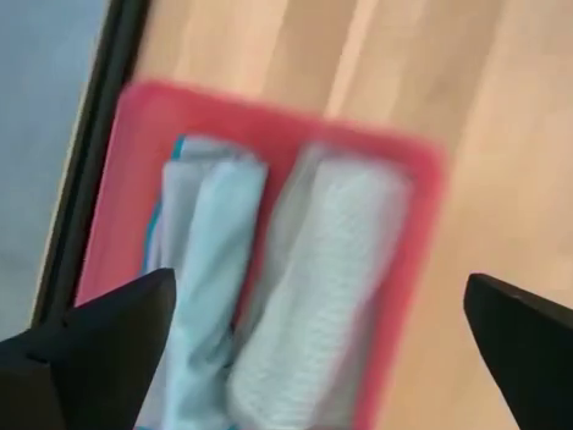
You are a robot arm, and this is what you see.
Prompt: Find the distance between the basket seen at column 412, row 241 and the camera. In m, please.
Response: 0.264 meters.

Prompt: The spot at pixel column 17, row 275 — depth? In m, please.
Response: 1.268 meters.

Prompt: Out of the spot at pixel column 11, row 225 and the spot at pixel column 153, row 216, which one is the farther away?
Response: The spot at pixel column 11, row 225.

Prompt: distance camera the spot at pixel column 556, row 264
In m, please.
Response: 0.252 meters.

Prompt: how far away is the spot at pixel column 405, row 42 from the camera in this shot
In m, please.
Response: 0.256 meters.

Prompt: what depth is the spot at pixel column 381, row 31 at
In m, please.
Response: 0.258 meters.

